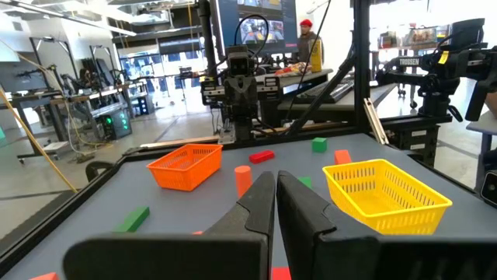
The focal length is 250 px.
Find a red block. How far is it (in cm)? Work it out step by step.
Position in the image: (261, 156)
Endpoints: (250, 160), (273, 153)
Apparent size = √((273 - 250)² + (160 - 153)²) = 24 px
True size ≈ 6.4 cm
Depth = focal length × true size / apparent size = 250 × 6.4 / 24 = 66.7 cm
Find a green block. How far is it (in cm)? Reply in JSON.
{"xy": [133, 221], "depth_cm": 42.4}
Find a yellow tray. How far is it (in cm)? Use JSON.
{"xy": [377, 193], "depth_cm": 43.4}
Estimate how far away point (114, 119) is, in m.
4.244
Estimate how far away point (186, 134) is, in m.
3.610
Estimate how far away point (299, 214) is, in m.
0.071
